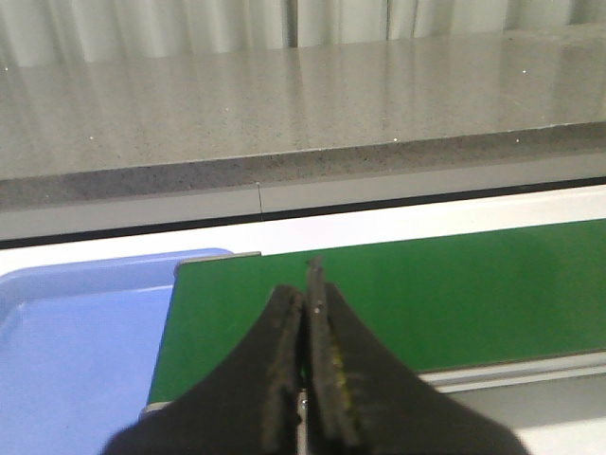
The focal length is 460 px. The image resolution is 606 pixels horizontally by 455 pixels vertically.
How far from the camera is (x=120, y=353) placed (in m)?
0.423

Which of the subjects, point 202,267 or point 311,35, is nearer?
point 202,267

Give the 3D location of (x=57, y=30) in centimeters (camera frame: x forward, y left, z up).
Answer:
(105.6, 55.6, 39.6)

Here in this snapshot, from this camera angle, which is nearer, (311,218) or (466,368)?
(466,368)

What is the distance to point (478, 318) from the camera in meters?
0.344

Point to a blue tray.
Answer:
(77,352)

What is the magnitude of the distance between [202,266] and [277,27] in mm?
788

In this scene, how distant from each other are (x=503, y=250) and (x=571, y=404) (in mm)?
127

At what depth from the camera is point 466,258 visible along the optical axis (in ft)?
1.330

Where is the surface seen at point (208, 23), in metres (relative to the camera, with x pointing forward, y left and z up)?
(1.050, 0.214, 0.411)

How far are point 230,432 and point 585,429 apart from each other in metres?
0.368

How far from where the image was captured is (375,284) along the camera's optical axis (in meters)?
0.385

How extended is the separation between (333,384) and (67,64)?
1179 mm

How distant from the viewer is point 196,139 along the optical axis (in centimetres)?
61.6

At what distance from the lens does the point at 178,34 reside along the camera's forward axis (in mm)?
1073

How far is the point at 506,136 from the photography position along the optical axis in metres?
0.570

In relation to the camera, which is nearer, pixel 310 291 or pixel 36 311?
pixel 310 291

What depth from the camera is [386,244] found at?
1.420 ft
